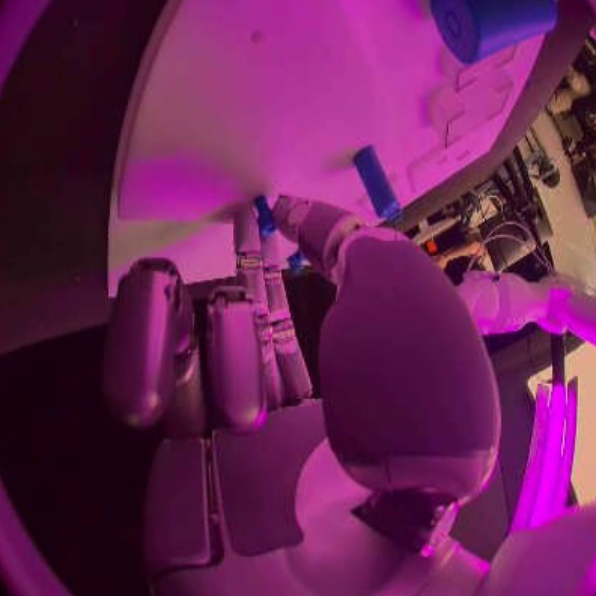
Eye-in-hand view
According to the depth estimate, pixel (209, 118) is 64 millimeters from the camera.
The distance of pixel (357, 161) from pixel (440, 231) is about 1618 millimeters.
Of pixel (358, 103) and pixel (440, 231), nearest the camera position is pixel (358, 103).
